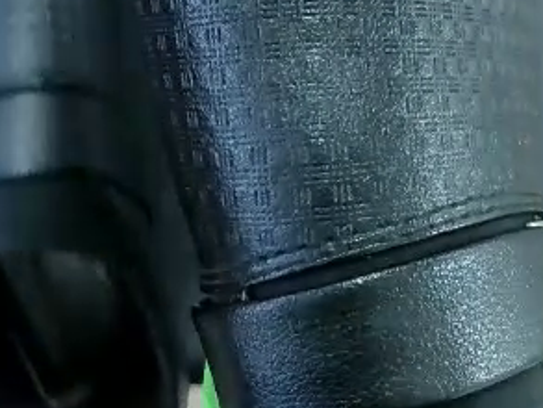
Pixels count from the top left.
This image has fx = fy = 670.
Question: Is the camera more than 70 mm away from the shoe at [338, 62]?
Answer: Yes

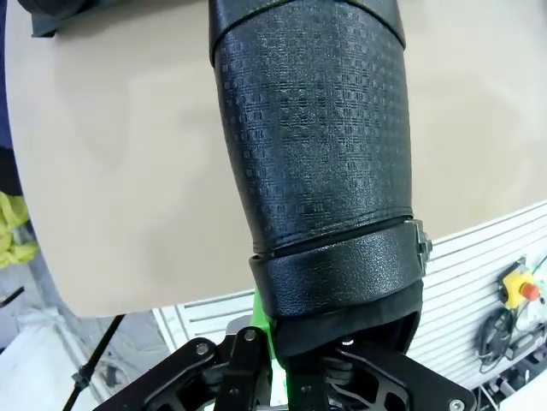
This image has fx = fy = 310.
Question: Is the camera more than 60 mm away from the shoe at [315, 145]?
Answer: Yes

